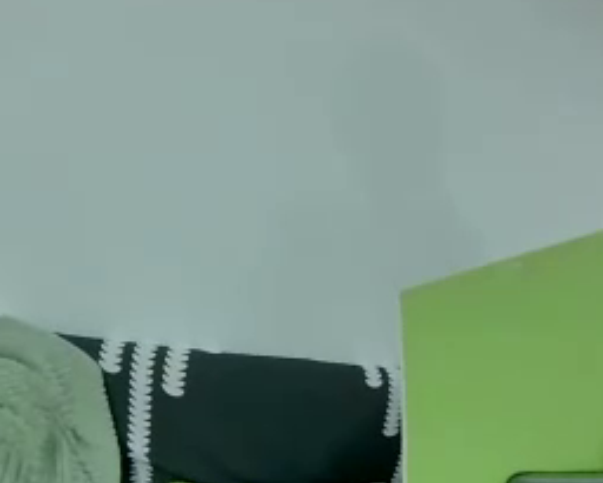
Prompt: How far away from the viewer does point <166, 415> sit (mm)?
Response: 619 millimeters

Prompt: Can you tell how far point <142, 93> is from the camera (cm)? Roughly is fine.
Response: 67 centimeters

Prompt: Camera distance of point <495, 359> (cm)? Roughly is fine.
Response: 19 centimeters

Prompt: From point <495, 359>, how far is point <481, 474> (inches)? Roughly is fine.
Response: 3 inches

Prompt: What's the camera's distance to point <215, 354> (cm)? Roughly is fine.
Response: 71 centimeters

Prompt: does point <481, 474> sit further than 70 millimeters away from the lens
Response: yep

